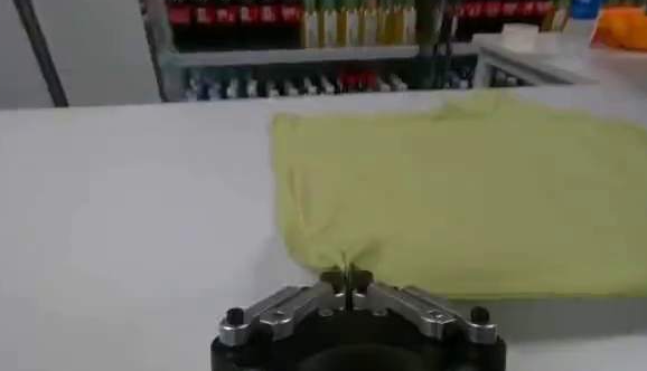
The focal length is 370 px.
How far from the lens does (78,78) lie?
178.7cm

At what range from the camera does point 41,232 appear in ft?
1.122

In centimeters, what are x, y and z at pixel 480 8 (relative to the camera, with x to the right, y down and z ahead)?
(58.8, -66.3, 137.2)

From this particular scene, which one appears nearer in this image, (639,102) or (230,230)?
(230,230)

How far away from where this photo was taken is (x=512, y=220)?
0.337m

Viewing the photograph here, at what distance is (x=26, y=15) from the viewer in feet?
5.312

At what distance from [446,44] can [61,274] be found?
1322 mm

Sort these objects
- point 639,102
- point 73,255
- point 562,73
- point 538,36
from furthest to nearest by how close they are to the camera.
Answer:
point 538,36 → point 562,73 → point 639,102 → point 73,255

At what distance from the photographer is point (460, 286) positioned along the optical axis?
26.5 centimetres

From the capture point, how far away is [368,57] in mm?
1356

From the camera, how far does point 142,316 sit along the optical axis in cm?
26.1

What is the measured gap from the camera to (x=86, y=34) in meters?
1.694

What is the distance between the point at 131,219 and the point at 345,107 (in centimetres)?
38.6

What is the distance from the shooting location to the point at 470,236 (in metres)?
0.317

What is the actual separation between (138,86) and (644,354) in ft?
6.765

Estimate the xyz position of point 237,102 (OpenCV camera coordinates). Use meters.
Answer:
(-0.150, -0.146, 0.649)

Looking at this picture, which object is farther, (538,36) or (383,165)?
(538,36)

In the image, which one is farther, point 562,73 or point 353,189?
point 562,73

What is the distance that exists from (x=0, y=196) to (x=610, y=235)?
1.985 ft

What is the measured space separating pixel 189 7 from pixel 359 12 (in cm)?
57.6

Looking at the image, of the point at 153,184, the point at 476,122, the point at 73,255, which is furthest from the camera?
the point at 476,122

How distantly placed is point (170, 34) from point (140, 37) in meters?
0.603

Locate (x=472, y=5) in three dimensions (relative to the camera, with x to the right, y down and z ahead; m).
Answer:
(0.556, -0.671, 1.365)
